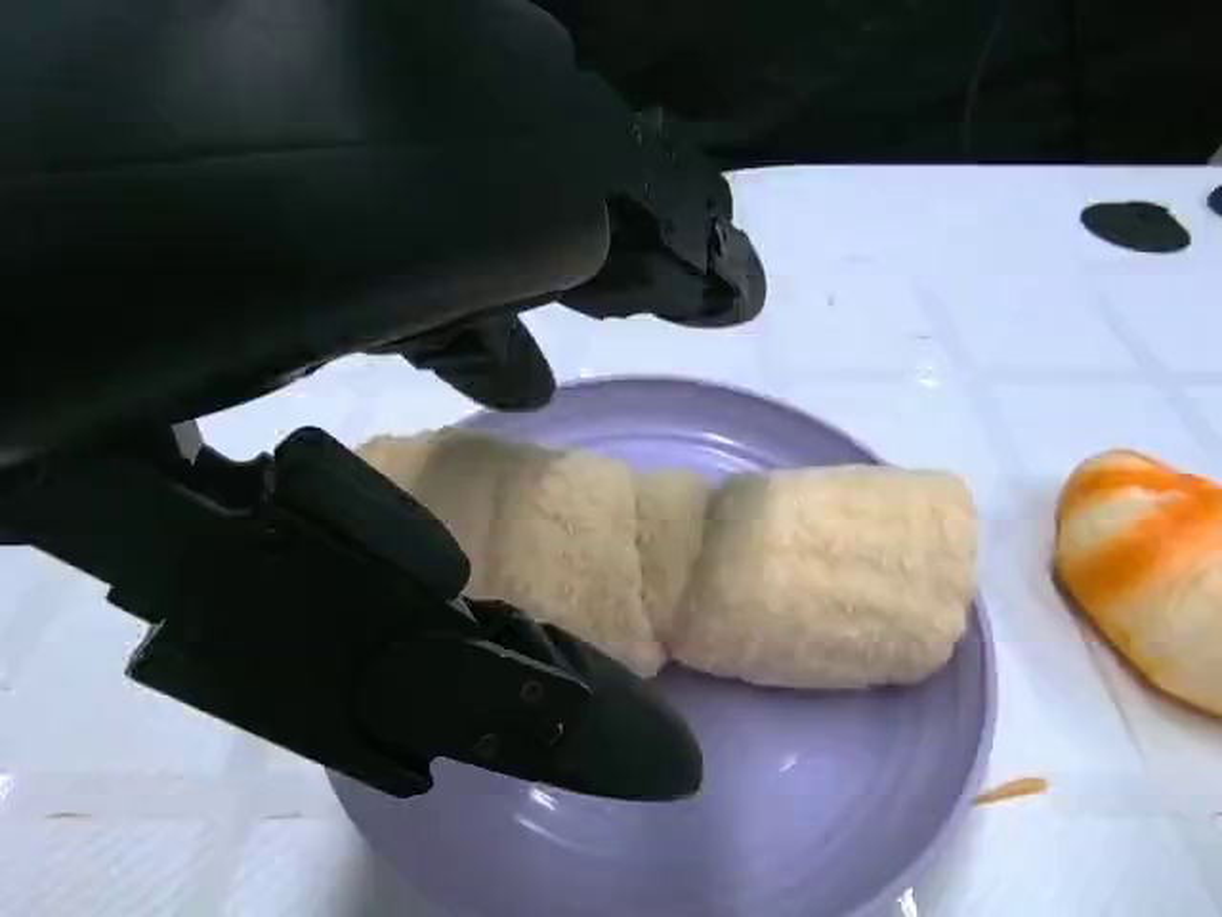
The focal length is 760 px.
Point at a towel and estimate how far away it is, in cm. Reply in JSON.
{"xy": [764, 564], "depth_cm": 18.9}
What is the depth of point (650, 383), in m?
0.287
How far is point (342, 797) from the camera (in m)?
0.179
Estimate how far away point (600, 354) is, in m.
0.337
